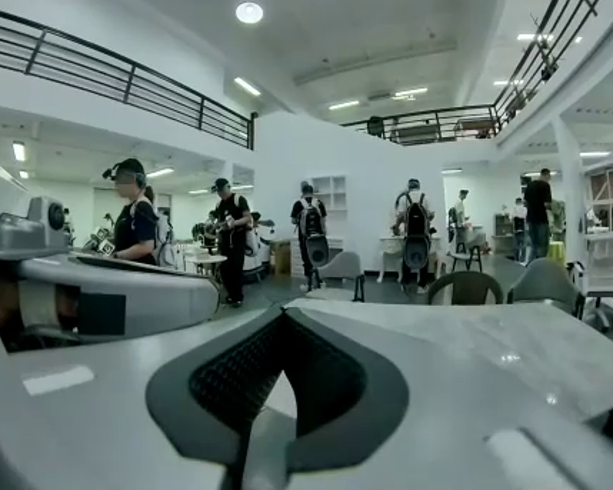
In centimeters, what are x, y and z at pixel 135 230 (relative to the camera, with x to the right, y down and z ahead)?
(-101.6, -5.0, 107.2)

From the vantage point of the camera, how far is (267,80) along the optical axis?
4.86 meters

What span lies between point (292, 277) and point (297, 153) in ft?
7.93

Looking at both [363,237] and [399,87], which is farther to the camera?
[399,87]

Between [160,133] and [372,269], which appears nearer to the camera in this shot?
[160,133]

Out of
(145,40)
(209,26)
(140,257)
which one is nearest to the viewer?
(140,257)

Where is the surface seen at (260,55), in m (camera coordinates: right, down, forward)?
(-1.150, -4.982, 4.293)

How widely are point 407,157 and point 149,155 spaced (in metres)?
5.03

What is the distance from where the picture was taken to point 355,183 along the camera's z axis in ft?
12.09

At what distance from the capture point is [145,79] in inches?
86.18

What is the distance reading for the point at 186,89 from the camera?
289.5 cm

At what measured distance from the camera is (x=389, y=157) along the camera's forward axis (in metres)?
3.48

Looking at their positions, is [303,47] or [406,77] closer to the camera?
[303,47]

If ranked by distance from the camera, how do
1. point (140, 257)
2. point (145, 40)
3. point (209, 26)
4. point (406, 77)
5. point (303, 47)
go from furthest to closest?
point (406, 77) > point (303, 47) > point (209, 26) > point (145, 40) > point (140, 257)

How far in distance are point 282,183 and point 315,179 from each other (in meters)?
0.73

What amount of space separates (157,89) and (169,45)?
1.10 meters

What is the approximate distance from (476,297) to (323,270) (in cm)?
131.1

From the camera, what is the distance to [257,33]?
12.115 ft

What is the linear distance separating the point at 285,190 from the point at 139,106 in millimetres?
3016

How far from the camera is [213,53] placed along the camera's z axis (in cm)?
329.1

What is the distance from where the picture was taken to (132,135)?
2.23 metres

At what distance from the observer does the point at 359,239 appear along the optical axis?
146.08 inches

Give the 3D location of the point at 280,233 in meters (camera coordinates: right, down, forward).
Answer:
(-0.514, -0.222, 4.314)
